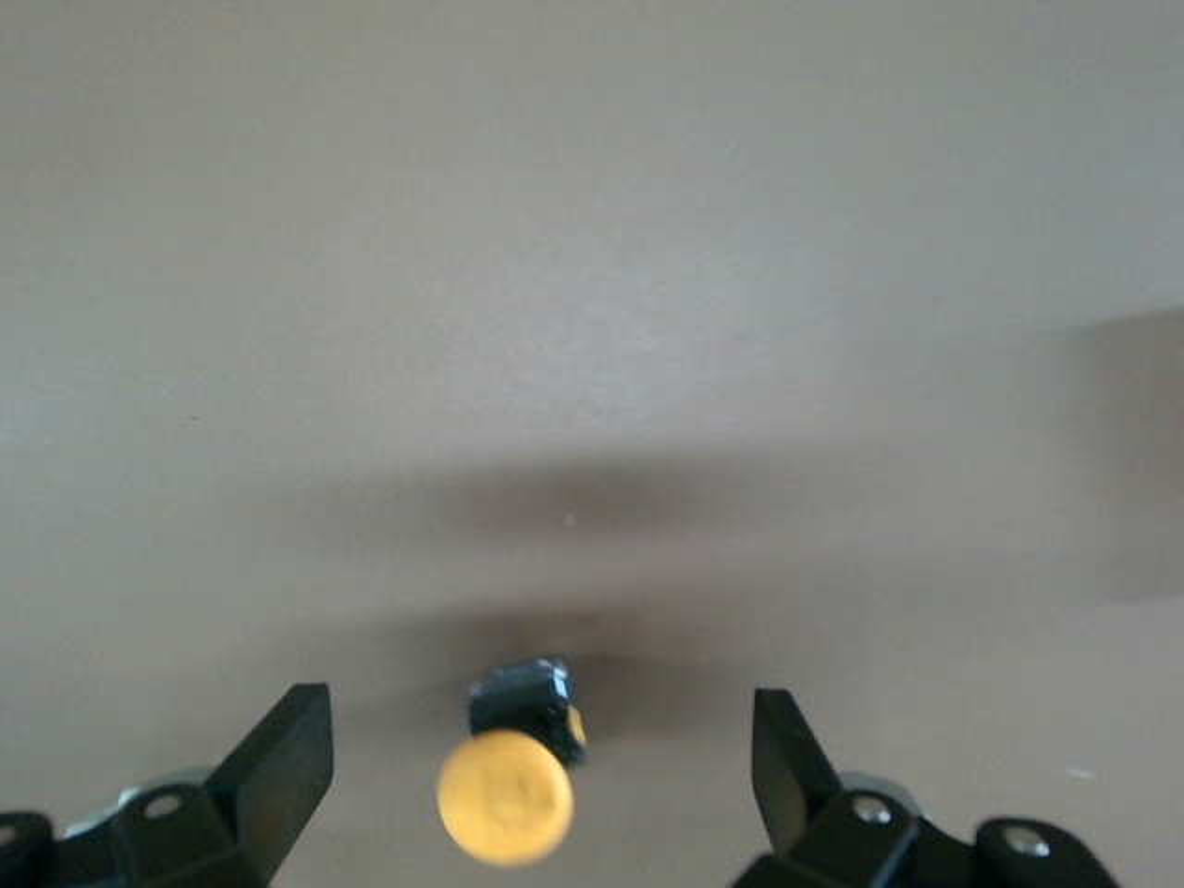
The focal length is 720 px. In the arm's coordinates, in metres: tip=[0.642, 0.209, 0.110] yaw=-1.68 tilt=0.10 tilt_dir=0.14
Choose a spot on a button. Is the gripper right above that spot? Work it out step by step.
Button: pixel (504, 798)
Where the gripper would land: (574, 597)
Offset right in the image ≈ -0.018 m
Offset up in the image ≈ -0.042 m
Image right, in the arm's axes = (cos(yaw), sin(yaw)) = (cos(-1.68), sin(-1.68)) = (-0.109, -0.994)
Image up, in the arm's axes = (-sin(yaw), cos(yaw)) = (0.994, -0.109)
Move = offset right × image right + offset up × image up = -0.018 × (-0.109, -0.994) + (-0.042) × (0.994, -0.109) = (-0.040, 0.022) m
Goal = tip + move = (0.642, 0.209) + (-0.040, 0.022) = (0.602, 0.231) m
Length of the move = √((-0.040)² + 0.022²) = 0.046 m
Lined up (within 0.02 m)? 0.046 ≥ 0.02, so no
